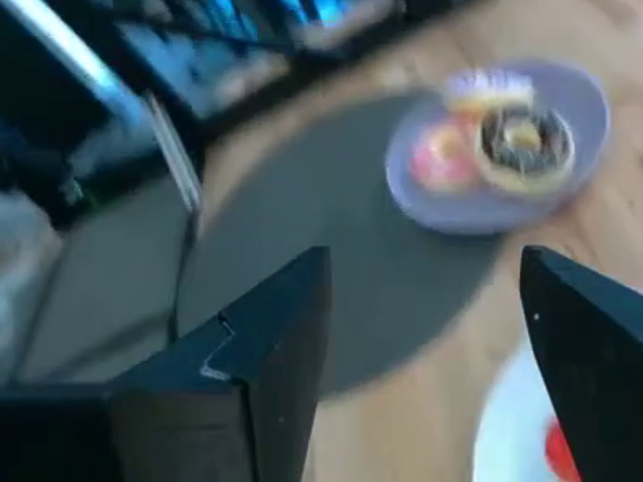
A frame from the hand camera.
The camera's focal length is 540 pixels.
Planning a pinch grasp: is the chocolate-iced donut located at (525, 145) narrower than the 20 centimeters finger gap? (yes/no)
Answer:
yes
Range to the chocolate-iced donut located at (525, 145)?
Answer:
About 415 millimeters.
